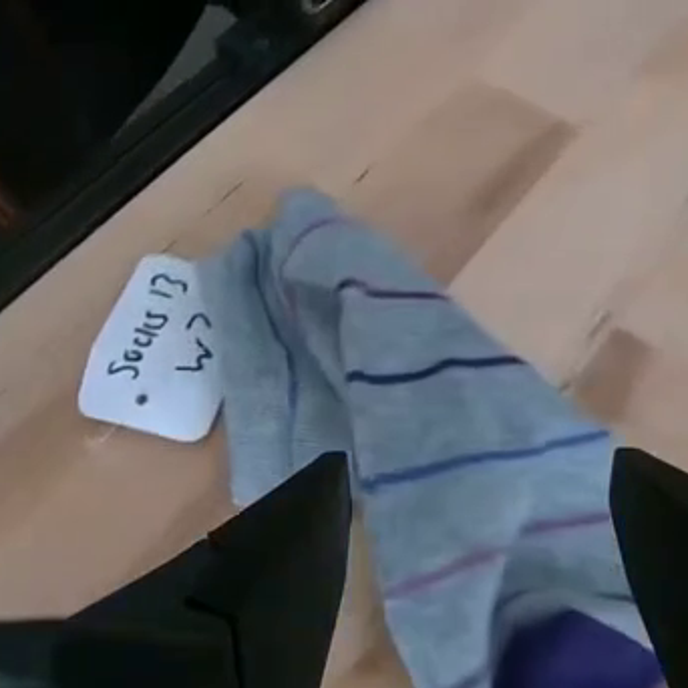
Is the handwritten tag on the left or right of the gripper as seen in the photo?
left
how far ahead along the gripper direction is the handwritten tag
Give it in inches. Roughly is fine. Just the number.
3
